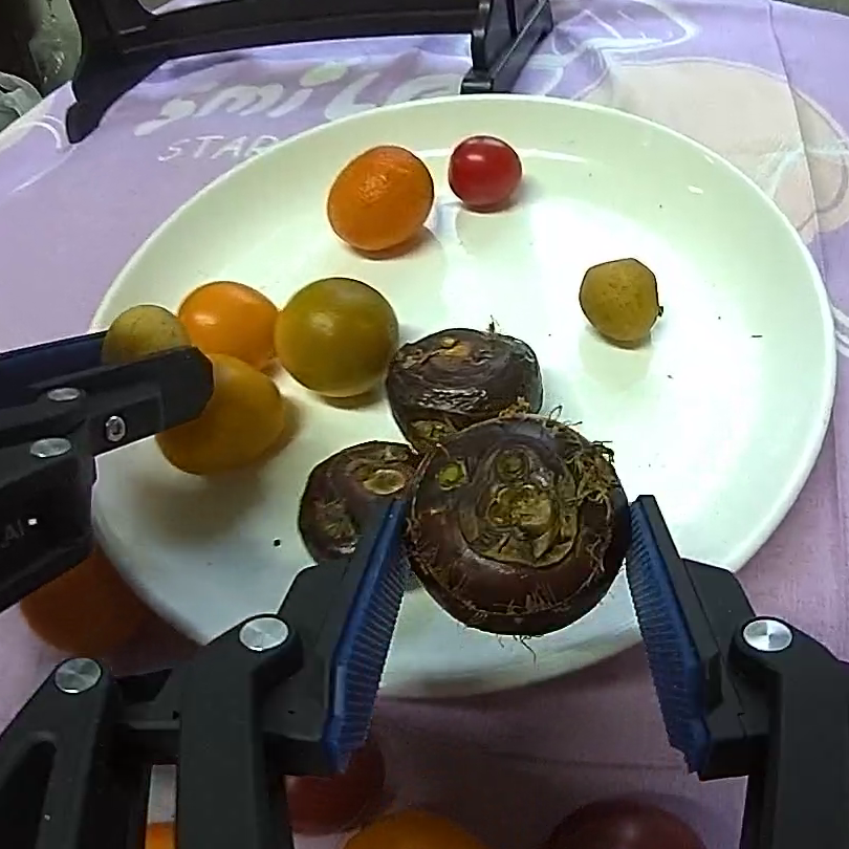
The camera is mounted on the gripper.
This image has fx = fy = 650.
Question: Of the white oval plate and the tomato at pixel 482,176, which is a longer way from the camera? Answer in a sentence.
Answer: For the white oval plate versus the tomato at pixel 482,176, the deeper object is the tomato.

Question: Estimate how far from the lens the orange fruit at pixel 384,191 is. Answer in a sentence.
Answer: From the viewpoint of this photo, the orange fruit at pixel 384,191 is 23.8 cm away.

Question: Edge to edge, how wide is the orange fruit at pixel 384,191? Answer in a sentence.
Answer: A grasp on the orange fruit at pixel 384,191 requires a jaw opening of about 4.4 cm.

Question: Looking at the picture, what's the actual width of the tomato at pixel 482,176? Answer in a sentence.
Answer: Edge to edge, the tomato at pixel 482,176 spans 3.1 cm.

